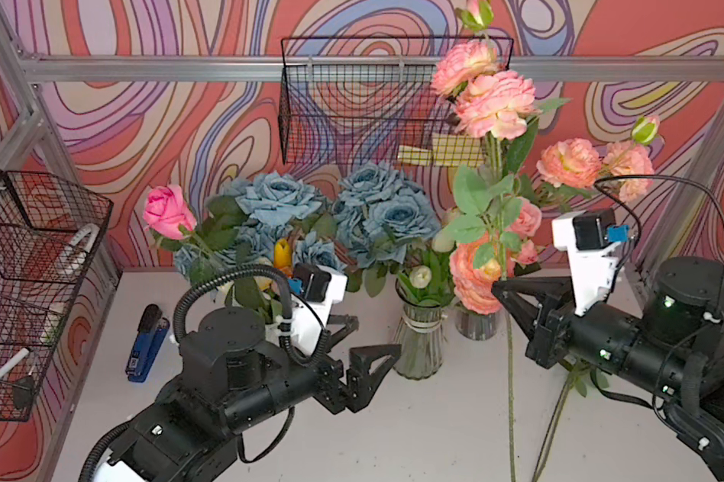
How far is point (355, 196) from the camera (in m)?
0.777
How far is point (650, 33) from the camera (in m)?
0.904
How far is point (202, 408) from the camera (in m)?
0.493
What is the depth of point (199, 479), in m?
0.476
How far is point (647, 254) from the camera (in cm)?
124.0
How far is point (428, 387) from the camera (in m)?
1.025
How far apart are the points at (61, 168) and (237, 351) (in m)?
0.791
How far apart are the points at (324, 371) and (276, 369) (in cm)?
4.7
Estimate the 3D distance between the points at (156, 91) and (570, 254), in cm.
77.5
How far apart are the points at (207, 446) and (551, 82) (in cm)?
85.4
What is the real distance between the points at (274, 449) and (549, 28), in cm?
78.9
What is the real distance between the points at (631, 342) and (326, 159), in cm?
73.0
